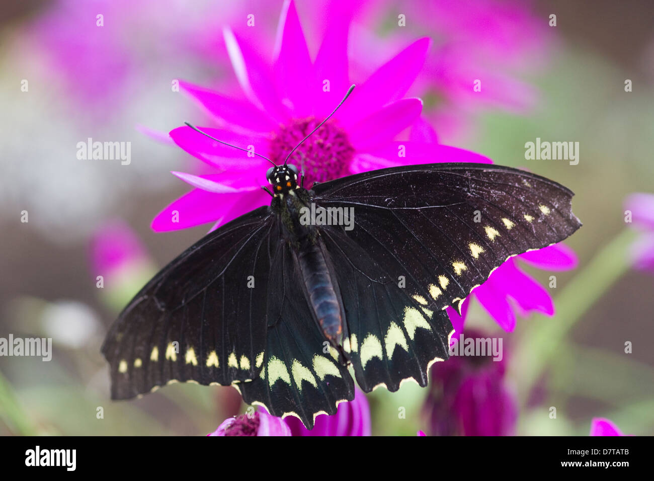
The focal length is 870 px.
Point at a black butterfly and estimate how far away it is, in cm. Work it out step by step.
Location: (331, 285)
Opposite edges: (111, 370), (569, 193)
Size in the image = √((569 − 111)² + (370 − 193)²) = 491 px
Real size ≈ 9.0 cm
Distance from the camera = focal length × real size / size in the image = 870 × 9.0 / 491 = 15.9 cm
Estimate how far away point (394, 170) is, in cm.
15.5
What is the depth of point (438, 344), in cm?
15.2
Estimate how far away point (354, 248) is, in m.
0.167
